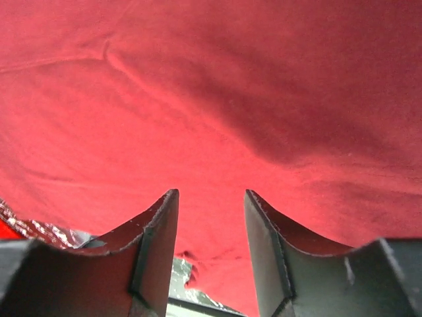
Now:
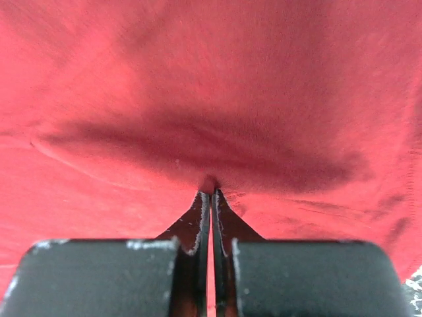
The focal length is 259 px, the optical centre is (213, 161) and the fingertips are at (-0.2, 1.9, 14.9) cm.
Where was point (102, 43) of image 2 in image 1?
out of view
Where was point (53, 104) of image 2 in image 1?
[123, 15]
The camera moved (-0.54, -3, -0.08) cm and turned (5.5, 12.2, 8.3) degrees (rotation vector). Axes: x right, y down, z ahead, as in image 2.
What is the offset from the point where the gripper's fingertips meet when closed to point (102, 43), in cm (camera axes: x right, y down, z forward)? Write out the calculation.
Match in image 1: out of view, so can't triangulate
Depth ≈ 13.0 cm
Right of the camera = (x − centre x) × depth ÷ focal length = (102 − 213) × 13.0 ÷ 259 = -5.6 cm
Down from the camera = (y − centre y) × depth ÷ focal length = (43 − 161) × 13.0 ÷ 259 = -5.9 cm
From the fingertips = (right, down, depth) − fingertips = (-5.6, -5.9, 13.0) − (-0.2, 1.9, 14.9) = (-5.4, -7.8, -1.9) cm
Between the fingers? no
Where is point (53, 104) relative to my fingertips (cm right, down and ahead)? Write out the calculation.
Match in image 1: (123, 15)
Lens distortion: small
Without the rotation = (123, 15) rotated by (-5.5, -12.2, -8.3) degrees = (41, 51)
Parallax in y = 51 − 104 = -53 px
Pixels from centre = 51 − 161 = -110 px
Depth = (focal length × move down − pixels from centre × move ahead) ÷ parallax = (259 × (-3) − (-110) × (-0.08)) ÷ (-53) = (-777 − 8.8) ÷ (-53) = -785.8 ÷ (-53) = 14.8 cm
Right of the camera ≈ -9.3 cm
Down from the camera ≈ -3.3 cm
From the fingertips = (right, down, depth) − fingertips = (-9.3, -3.3, 14.8) − (-0.2, 1.9, 14.9) = (-9.1, -5.2, -0.1) cm
Between the fingers? no
